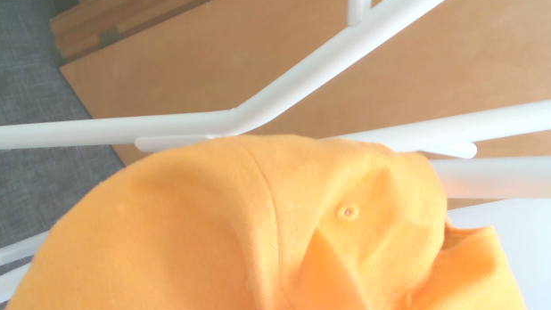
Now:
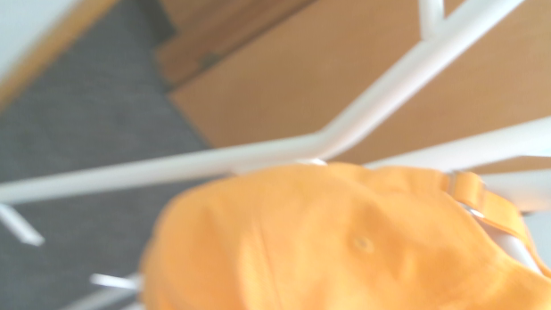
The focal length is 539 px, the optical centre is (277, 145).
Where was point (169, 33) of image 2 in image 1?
[71, 2]
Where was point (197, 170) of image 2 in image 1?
[96, 136]
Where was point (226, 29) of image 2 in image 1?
[132, 7]
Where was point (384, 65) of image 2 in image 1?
[290, 67]
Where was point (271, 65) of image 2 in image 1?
[177, 51]
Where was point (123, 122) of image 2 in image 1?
[6, 90]
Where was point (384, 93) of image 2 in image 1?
[305, 76]
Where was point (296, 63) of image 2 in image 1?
[203, 53]
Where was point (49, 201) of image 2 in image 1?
out of view
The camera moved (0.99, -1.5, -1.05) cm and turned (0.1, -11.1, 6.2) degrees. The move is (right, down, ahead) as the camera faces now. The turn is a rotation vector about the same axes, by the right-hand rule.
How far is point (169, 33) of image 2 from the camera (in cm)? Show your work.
Match in image 1: (71, 2)
Lens distortion: small
With the camera's turn undone = (71, 2) rotated by (-0.1, 11.1, -6.2) degrees = (171, 27)
Parallax in y = 27 - 33 = -6 px, too small to triangulate
Depth by eye ≈ 191.3 cm
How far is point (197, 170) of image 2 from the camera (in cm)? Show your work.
Match in image 1: (96, 136)
Lens distortion: small
With the camera's turn undone = (96, 136) rotated by (-0.1, 11.1, -6.2) degrees = (206, 151)
Parallax in y = 151 - 170 = -19 px
Pixels from centre = 151 - 145 = 6 px
Depth = (focal length * move down - pixels from centre * move ahead) / parallax = (539 * (-1.5) - 6 * (-1.05)) / (-19) = (-808.5 - (-6.3)) / (-19) = -802.2 / (-19) = 42.2 cm
